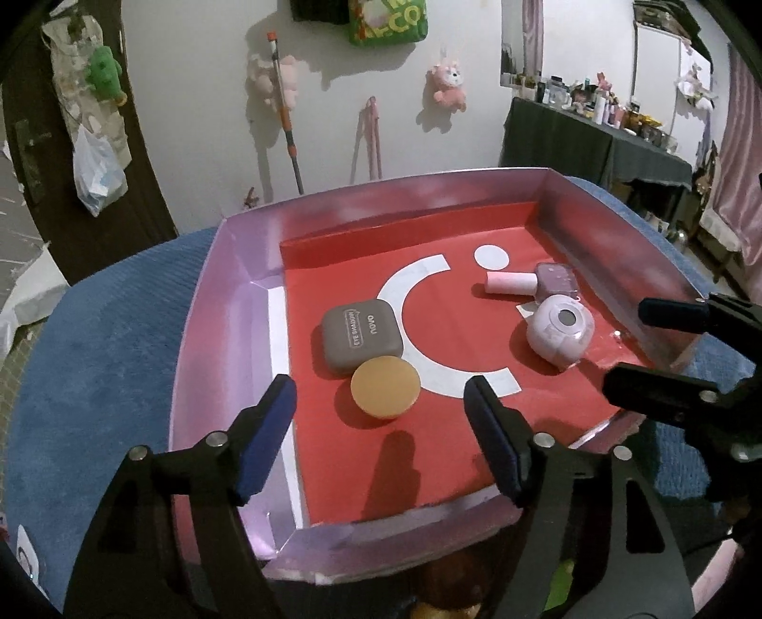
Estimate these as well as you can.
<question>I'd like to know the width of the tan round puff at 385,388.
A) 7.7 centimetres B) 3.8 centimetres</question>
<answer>B</answer>
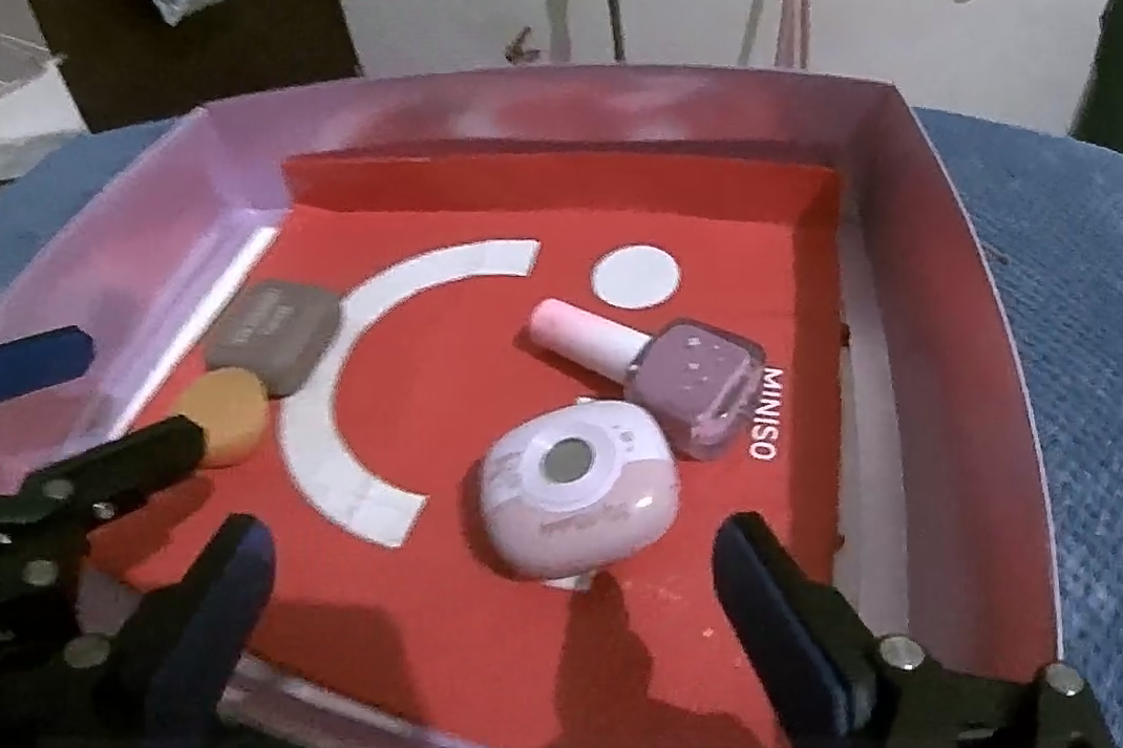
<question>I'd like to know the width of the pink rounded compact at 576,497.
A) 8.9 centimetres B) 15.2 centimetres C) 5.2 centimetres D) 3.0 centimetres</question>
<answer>C</answer>
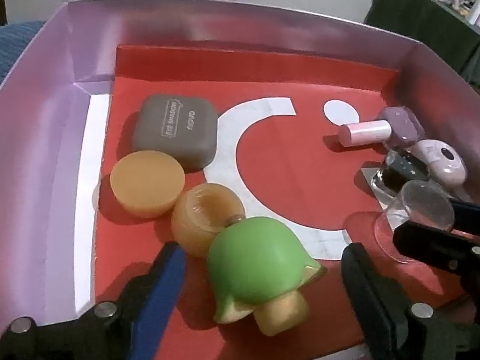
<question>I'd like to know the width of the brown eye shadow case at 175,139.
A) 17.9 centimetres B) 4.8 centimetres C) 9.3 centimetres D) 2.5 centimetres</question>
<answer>B</answer>
